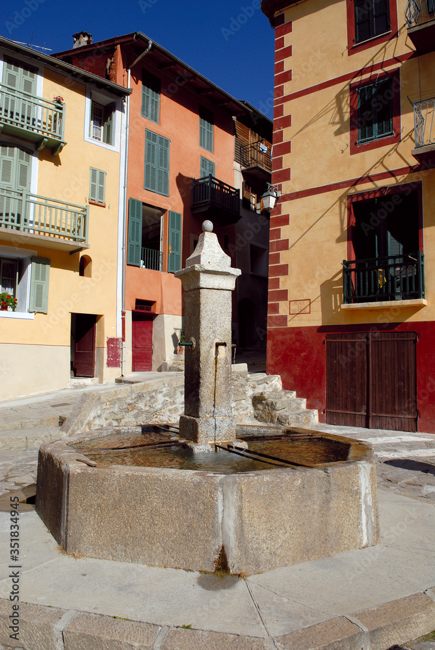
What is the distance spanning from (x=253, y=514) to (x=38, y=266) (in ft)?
37.3

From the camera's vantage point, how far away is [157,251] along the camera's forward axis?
1670 centimetres

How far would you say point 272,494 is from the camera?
10.2 ft

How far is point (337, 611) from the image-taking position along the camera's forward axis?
8.43ft

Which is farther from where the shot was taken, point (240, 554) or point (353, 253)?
point (353, 253)

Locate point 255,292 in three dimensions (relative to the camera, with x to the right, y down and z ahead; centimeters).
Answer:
(180, -151, 2136)

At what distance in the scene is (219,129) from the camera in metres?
19.8

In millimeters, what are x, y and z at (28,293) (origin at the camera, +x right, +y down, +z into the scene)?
(-5179, -866, 12477)

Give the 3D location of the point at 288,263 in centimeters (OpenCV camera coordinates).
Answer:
(188, -163, 1202)

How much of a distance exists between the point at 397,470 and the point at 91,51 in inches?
655

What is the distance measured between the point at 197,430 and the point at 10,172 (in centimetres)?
1106

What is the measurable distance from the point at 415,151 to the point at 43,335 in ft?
34.2

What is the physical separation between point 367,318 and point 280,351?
96.5 inches

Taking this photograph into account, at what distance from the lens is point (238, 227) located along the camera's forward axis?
20.3 metres

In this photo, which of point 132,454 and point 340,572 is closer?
point 340,572

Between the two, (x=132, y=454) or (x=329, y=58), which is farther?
(x=329, y=58)

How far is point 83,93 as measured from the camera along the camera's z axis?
14.2 metres

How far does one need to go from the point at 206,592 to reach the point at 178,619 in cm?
31

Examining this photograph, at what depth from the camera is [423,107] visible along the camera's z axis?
33.2 ft

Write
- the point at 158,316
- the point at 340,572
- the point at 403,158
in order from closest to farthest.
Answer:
the point at 340,572
the point at 403,158
the point at 158,316

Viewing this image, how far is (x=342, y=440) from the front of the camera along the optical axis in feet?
15.4

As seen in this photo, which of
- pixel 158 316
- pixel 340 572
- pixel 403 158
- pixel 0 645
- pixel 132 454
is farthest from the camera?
pixel 158 316

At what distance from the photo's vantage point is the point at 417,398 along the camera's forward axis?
9.88 meters
